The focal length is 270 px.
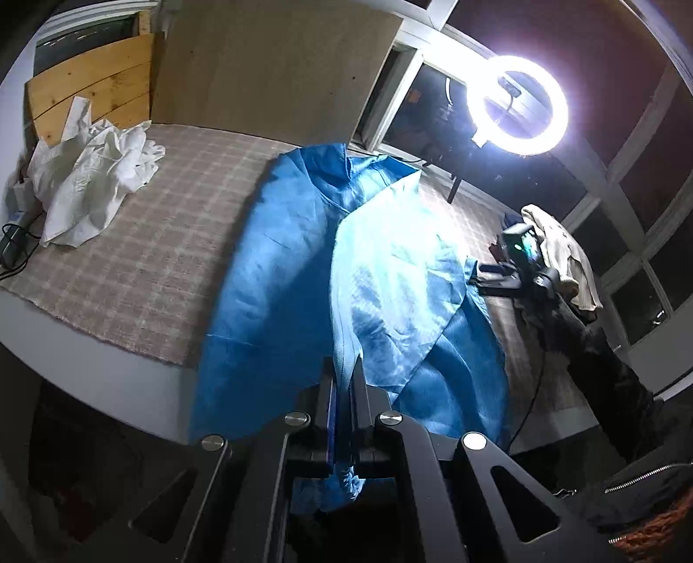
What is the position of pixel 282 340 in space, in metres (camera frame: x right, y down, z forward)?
(-0.066, 0.060, 0.268)

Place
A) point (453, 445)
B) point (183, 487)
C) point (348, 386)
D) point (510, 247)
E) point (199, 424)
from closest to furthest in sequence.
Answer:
point (183, 487)
point (453, 445)
point (348, 386)
point (199, 424)
point (510, 247)

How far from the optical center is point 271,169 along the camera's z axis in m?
0.45

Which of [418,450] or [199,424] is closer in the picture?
[418,450]

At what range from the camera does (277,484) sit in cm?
4.9

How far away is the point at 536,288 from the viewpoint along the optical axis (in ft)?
1.01

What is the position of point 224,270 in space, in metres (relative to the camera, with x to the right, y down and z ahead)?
(-0.147, -0.015, 0.303)

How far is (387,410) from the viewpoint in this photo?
0.08 metres

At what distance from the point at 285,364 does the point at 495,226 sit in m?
0.68

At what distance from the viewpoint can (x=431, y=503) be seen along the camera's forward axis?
0.04m

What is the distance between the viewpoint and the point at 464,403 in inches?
11.14

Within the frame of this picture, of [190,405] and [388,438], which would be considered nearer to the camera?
[388,438]

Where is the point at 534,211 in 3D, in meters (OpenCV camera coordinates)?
(0.416, -0.159, 0.478)

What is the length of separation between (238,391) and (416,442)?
0.20m

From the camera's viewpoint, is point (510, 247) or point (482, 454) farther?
point (510, 247)

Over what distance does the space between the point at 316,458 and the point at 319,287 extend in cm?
26.4

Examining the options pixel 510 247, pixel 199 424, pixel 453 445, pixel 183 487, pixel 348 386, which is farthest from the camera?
pixel 510 247

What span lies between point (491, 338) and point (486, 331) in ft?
0.04

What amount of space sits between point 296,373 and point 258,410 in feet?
0.18

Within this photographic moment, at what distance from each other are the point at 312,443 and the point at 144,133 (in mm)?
644

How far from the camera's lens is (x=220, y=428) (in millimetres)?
189

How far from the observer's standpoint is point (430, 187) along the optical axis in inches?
25.30

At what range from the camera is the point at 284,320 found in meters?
0.28
